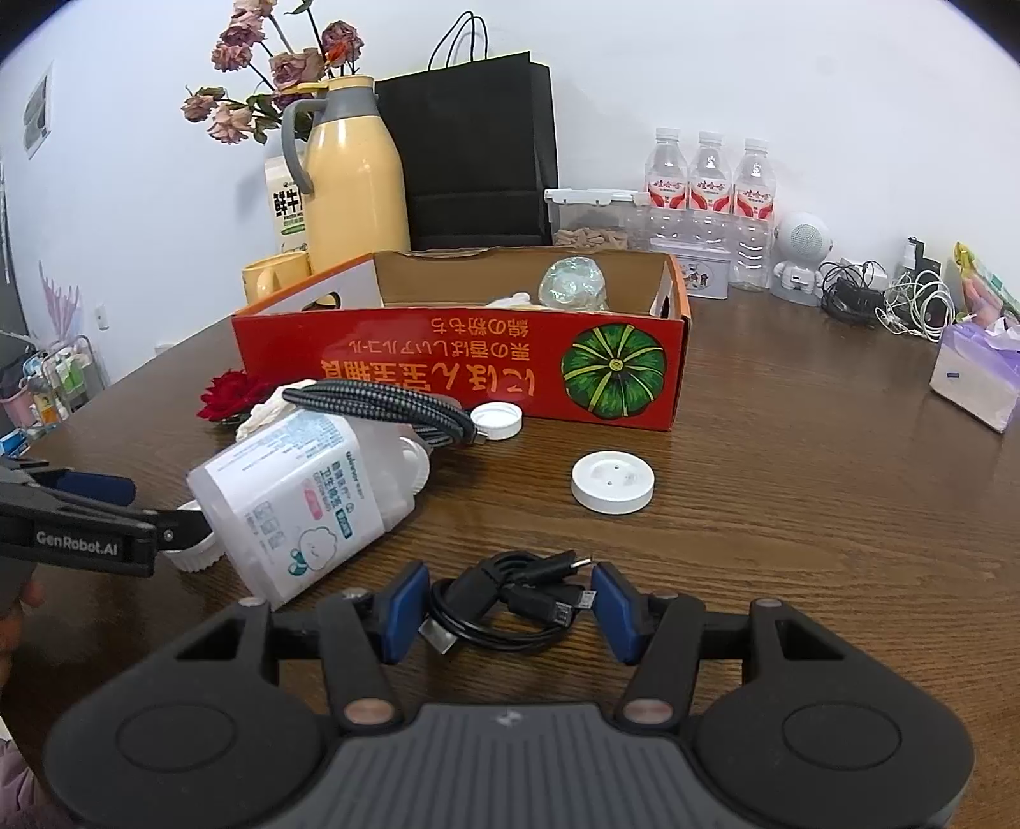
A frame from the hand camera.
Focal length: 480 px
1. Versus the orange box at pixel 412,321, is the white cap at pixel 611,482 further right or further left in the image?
right
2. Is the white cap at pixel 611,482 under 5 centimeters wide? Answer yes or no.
yes
